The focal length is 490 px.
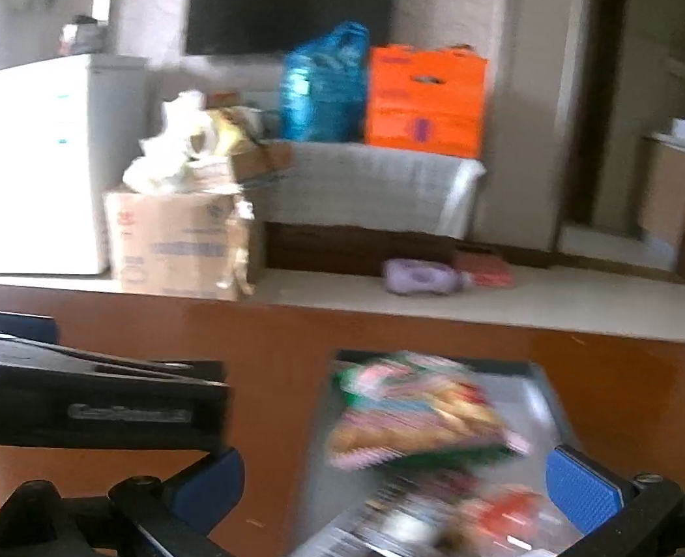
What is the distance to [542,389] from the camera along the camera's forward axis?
34.0 cm

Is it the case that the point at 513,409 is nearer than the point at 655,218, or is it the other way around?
the point at 513,409

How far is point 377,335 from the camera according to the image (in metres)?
0.494

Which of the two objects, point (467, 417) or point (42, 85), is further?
point (42, 85)

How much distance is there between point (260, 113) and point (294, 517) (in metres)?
1.778

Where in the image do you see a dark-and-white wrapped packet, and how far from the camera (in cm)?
(381,533), 20.9 cm

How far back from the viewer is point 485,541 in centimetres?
18.9

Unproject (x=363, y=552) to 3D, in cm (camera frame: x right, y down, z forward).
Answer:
(0.7, 12.8, 20.2)

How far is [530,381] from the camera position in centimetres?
36.9

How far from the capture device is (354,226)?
1847mm

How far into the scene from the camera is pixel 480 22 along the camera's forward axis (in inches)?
74.06

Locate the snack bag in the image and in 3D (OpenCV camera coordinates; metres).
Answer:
[420,415], at (0.045, 0.080, 0.272)

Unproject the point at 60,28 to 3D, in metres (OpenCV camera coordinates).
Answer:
(-1.458, -1.307, 1.925)

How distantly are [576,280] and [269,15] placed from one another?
1.845 m

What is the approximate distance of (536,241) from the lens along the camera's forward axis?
219.6 centimetres

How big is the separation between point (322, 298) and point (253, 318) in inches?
45.33

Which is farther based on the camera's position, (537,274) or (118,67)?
(537,274)

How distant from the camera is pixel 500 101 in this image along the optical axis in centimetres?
197.8

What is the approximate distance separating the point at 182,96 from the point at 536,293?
152.5 cm
